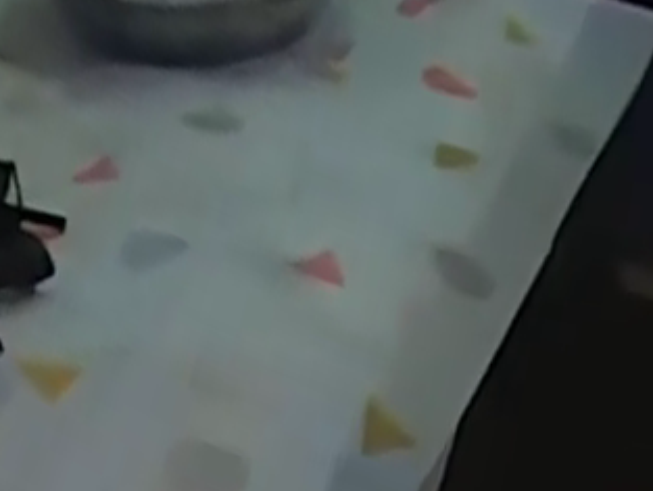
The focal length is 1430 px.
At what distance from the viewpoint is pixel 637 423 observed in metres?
1.021

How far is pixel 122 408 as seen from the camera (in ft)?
1.800

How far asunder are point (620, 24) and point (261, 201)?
1.006ft

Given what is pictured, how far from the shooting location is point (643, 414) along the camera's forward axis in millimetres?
1019

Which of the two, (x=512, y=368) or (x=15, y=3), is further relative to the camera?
(x=512, y=368)

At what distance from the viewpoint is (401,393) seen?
1.843ft

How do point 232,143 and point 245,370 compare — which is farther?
point 232,143

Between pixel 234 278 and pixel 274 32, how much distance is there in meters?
0.226

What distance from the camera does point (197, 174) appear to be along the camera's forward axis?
720 mm

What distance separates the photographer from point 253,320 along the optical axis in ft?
1.933

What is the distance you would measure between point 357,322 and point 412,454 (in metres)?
0.092

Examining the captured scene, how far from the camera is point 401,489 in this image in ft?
1.701

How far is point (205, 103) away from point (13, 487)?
1.000ft

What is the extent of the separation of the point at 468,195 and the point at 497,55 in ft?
0.694

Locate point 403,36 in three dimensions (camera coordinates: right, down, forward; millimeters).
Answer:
(44, -119, 837)

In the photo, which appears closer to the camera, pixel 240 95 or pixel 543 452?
pixel 240 95

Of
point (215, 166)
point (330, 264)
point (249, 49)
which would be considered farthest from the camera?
point (249, 49)

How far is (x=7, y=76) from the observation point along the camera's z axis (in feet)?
2.552

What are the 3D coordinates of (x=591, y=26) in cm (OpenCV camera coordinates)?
(16.0, -13.2, 89.6)

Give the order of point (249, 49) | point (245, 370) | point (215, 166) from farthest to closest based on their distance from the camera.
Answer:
point (249, 49), point (215, 166), point (245, 370)

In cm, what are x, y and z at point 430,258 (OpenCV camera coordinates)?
(4.8, 0.6, 67.3)

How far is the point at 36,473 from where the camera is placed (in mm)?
517

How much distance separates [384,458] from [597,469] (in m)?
0.543
